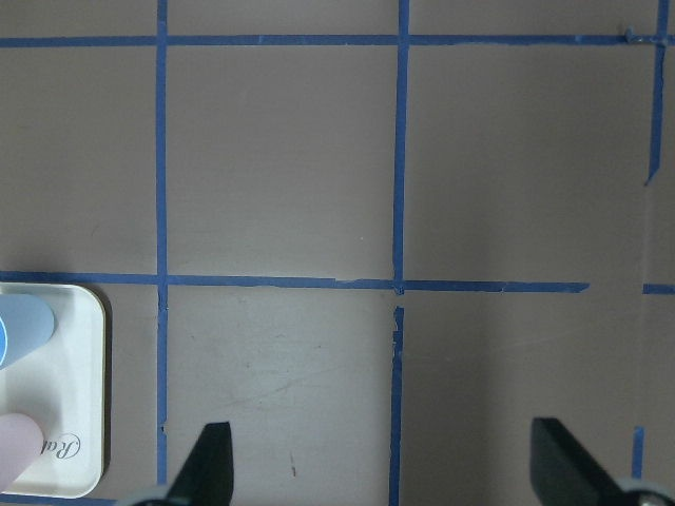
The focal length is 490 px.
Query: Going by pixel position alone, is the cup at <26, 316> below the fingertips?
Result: no
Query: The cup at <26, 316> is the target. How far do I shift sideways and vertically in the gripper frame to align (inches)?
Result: 12.1 left, 1.3 down
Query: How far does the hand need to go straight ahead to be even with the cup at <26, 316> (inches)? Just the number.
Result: 11.7
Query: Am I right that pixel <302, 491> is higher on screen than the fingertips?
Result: no
